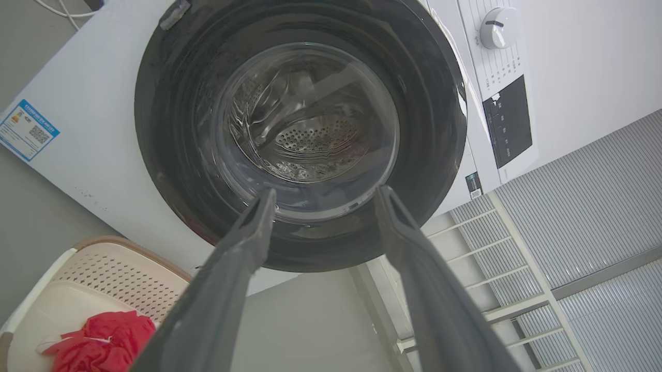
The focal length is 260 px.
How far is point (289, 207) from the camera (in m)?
0.51
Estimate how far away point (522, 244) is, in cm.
146.4
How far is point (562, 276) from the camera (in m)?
1.41
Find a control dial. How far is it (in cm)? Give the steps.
Position in the image: (502, 22)
Edge pixels: (480, 28), (521, 28)
Apparent size = 521 - 480 = 41 px
Actual size ≈ 6.0 cm
Depth = focal length * actual size / apparent size = 260 * 6.0 / 41 = 38.0 cm
